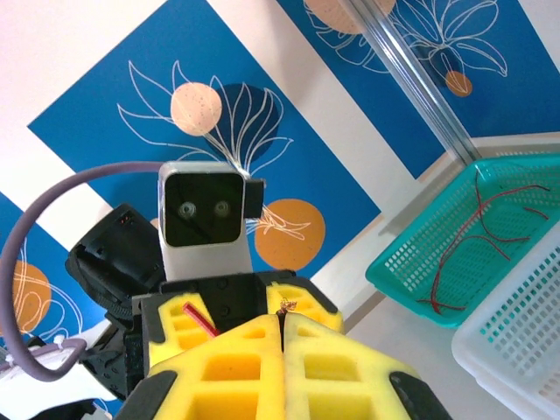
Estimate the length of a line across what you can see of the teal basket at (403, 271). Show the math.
Real span ≈ 35.2 cm
Edges: (404, 306), (547, 154)
Apparent span = √((547 − 404)² + (306 − 154)²) = 209 px
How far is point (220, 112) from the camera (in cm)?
69.3
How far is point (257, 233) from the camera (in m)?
0.742
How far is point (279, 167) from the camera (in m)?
0.730
